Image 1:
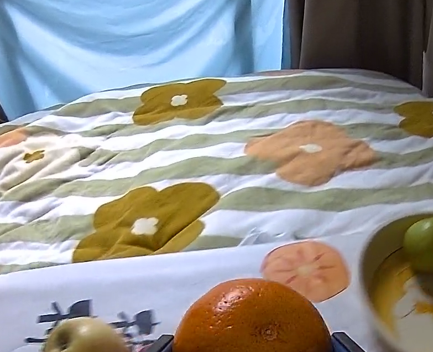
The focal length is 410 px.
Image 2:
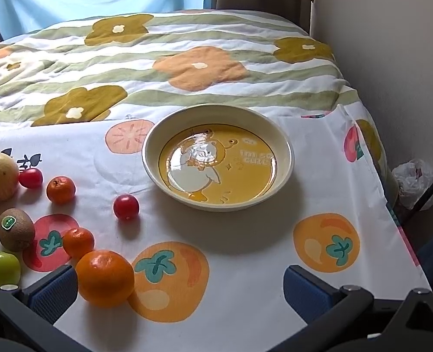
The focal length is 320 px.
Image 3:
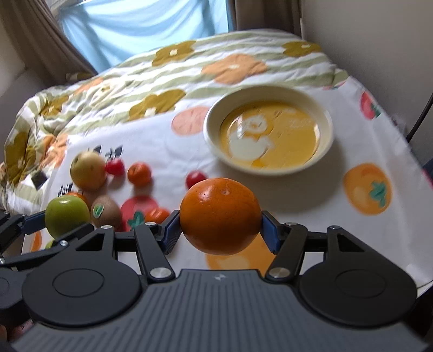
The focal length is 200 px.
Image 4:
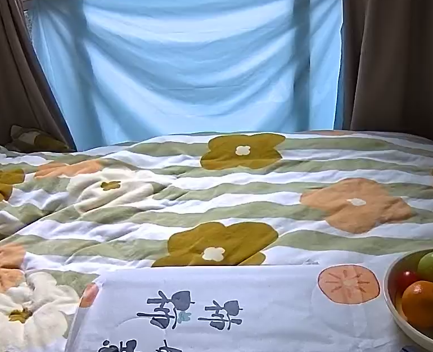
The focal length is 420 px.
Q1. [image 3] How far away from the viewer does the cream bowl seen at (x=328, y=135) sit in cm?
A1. 26.3

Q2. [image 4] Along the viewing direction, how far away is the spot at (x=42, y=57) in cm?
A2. 172.8

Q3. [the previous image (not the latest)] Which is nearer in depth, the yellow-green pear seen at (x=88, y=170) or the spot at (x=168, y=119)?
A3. yellow-green pear seen at (x=88, y=170)

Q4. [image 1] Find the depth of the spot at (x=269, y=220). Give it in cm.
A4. 72.9

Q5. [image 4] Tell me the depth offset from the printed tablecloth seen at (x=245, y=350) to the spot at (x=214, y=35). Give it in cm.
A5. 126.9

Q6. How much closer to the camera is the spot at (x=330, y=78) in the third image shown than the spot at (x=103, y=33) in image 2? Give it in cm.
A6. 51.8

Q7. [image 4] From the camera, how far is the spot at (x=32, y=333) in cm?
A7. 73.3

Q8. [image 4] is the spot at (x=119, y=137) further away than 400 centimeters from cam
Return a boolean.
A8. false

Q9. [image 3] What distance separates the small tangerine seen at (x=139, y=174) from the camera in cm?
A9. 28.9

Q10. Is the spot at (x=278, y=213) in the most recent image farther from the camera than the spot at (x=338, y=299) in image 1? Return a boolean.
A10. true

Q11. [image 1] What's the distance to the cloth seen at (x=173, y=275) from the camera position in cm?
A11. 39.6

